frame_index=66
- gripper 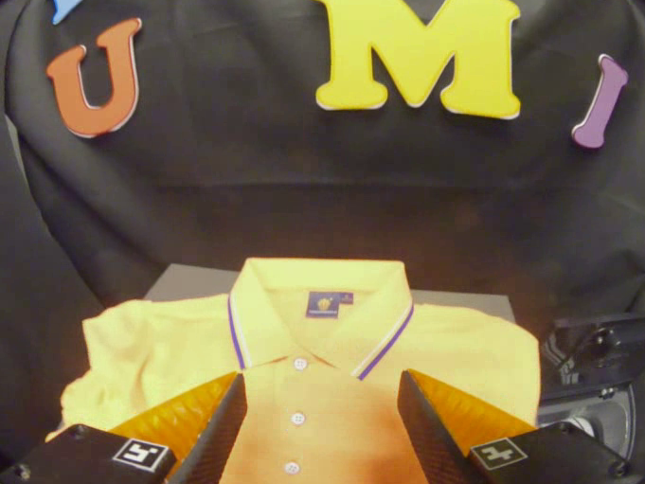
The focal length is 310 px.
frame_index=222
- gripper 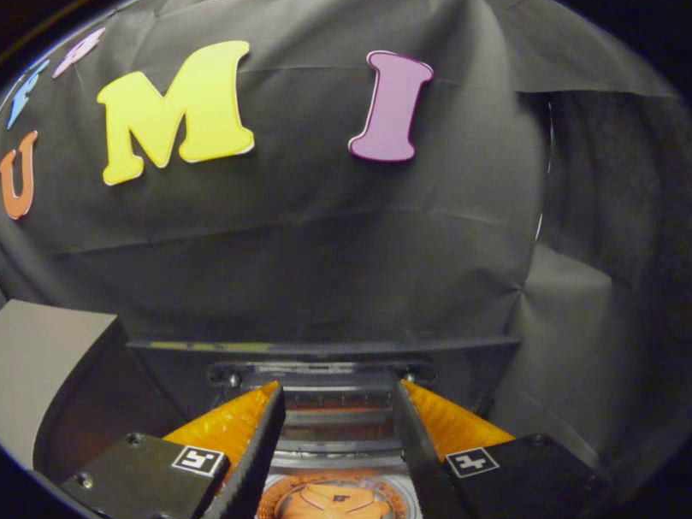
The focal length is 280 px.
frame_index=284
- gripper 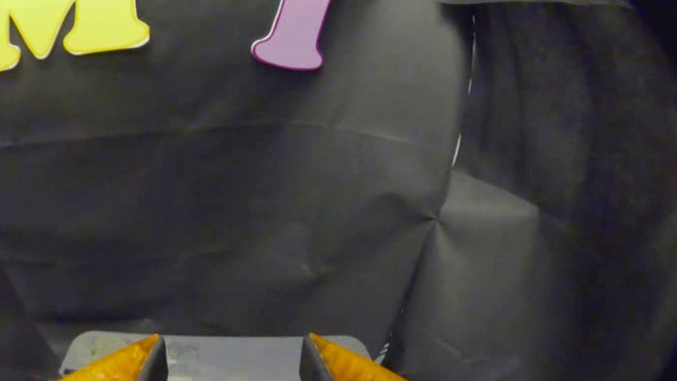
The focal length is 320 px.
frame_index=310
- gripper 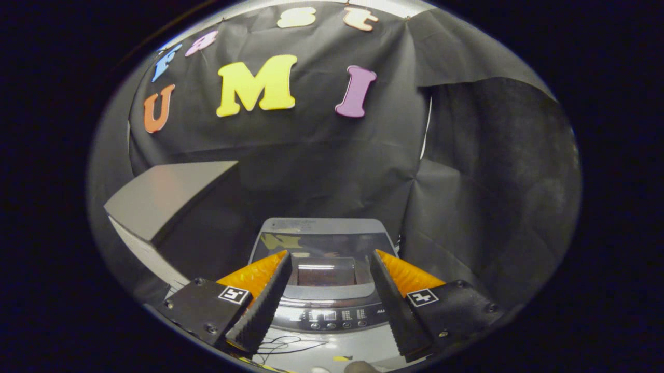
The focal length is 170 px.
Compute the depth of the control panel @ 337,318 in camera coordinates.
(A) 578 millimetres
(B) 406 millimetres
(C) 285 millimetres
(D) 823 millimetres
C

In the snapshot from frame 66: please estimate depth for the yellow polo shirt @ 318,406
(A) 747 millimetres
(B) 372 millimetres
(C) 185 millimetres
C

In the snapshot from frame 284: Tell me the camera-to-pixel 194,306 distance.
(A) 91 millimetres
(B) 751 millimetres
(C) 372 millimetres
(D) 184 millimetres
B

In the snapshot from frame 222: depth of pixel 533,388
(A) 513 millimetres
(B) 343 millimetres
A

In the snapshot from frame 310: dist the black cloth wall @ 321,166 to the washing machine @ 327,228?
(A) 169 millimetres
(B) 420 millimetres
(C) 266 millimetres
B

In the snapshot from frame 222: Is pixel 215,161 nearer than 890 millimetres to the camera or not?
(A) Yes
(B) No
A

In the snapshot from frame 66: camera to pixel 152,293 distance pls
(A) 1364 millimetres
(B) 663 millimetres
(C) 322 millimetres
C

